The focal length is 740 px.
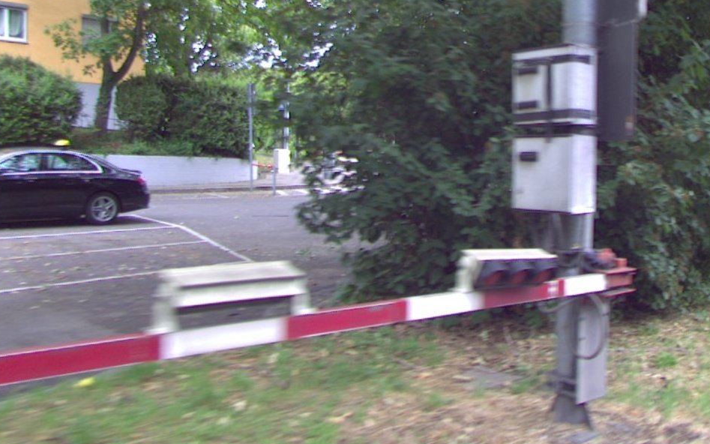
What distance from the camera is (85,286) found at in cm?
878

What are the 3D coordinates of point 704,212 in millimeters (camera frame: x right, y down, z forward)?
(3578, -87, 7330)

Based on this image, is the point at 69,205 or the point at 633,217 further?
the point at 69,205

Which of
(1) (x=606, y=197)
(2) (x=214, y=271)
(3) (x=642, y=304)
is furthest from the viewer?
(2) (x=214, y=271)

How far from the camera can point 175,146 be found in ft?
86.4

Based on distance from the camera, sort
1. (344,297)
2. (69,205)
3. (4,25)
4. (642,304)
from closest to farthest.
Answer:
(344,297) → (642,304) → (69,205) → (4,25)

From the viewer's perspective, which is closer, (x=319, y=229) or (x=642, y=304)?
(x=319, y=229)

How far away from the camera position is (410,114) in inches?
272

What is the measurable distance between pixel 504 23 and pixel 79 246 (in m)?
8.39

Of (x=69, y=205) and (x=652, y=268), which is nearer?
(x=652, y=268)

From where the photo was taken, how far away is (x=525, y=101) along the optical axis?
12.9 feet

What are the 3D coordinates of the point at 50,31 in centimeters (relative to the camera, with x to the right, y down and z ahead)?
(-1121, -686, 2851)

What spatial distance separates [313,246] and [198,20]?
15665 mm

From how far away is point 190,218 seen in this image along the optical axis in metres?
16.7

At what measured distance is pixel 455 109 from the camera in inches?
243

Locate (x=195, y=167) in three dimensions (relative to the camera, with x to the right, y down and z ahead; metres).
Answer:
(-5.56, -1.88, 26.78)

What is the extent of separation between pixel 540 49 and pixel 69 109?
72.2 ft

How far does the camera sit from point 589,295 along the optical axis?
293 inches

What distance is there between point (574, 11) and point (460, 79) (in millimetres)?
1802

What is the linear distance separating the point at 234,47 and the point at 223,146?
21830 mm

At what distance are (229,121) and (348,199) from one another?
22078mm

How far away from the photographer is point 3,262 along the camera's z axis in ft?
33.9

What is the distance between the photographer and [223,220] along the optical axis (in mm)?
16594
